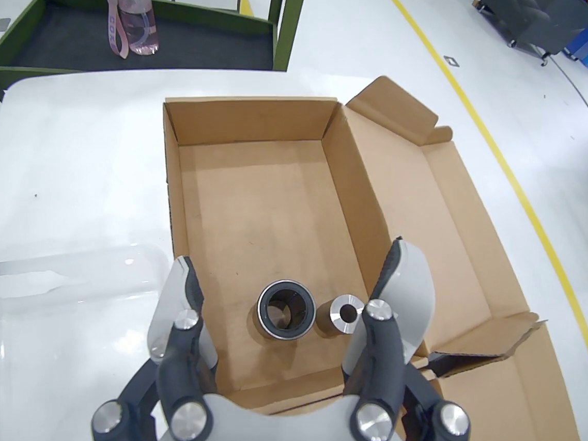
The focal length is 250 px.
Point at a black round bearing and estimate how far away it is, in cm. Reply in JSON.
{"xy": [288, 297], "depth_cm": 23.8}
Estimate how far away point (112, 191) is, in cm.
28.9
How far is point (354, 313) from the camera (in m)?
0.24
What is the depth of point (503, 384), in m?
0.28
